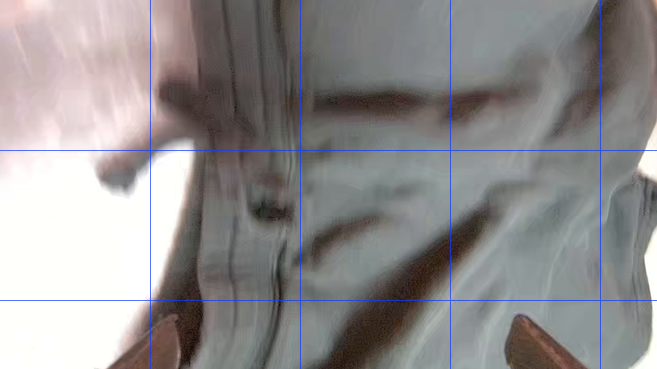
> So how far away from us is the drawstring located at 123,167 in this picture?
17.3 cm.
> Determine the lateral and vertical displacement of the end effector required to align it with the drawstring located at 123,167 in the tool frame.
Left 11.2 cm, up 0.1 cm.
